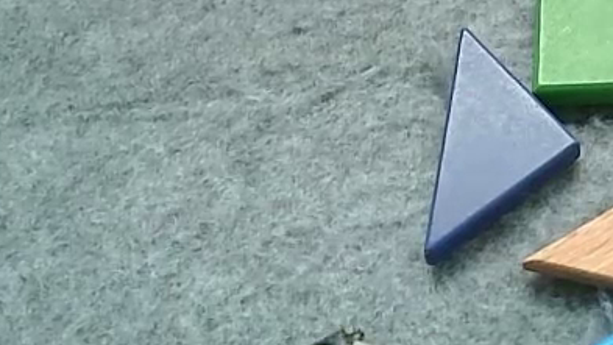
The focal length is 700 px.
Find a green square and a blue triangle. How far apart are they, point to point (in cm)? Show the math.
Green square: at (609, 30), depth ≈ 17.5 cm
Blue triangle: at (504, 147), depth ≈ 17.2 cm
Difference across the image ≈ 3.9 cm
Depth difference = 17.5 - 17.2 = 0.3 cm
Straight-line distance = √(difference across the image² + depth difference²) = √(3.9² + 0.3²) = 3.9 cm
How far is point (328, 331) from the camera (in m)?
0.18
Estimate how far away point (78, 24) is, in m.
0.24
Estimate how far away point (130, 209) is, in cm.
20.6
